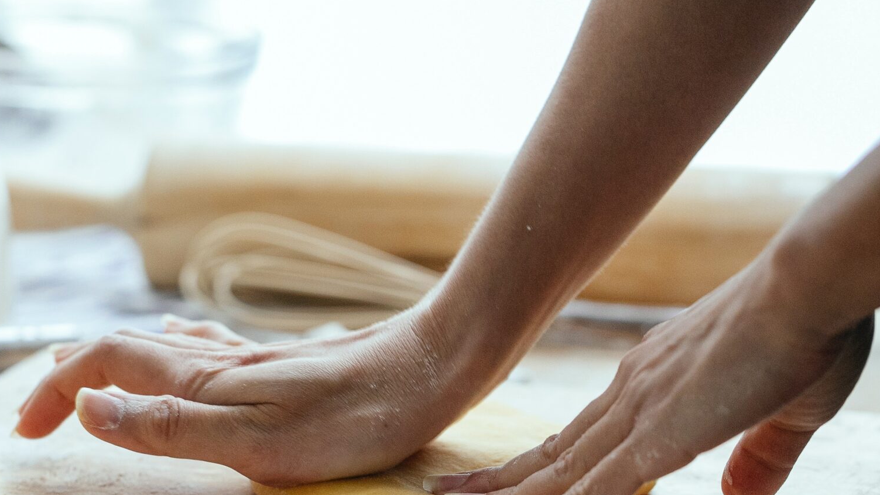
The width across the wooden rolling pin works out to 5.7 centimetres.
At its longest, the wooden rolling pin measures roughly 40.3 centimetres.
The camera's distance to the flattened dough disc comes out to 71.1 centimetres.
